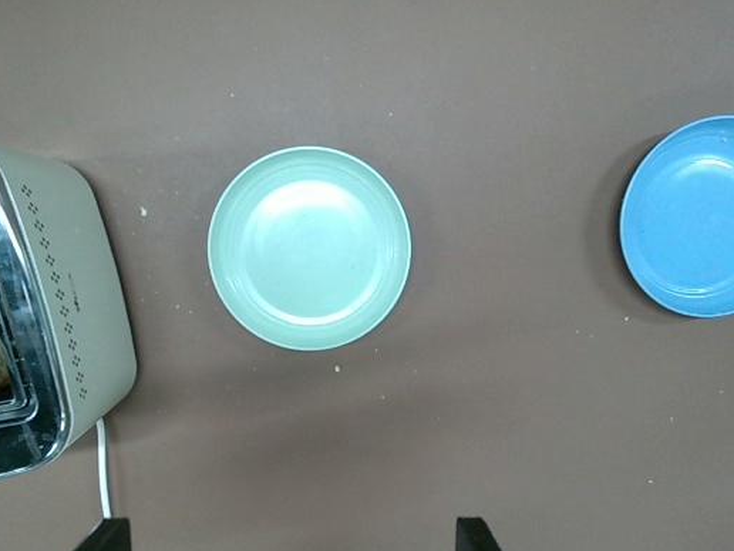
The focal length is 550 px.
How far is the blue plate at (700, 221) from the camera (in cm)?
54.4
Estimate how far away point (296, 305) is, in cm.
56.6
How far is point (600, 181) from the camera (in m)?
0.558
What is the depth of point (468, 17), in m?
0.530
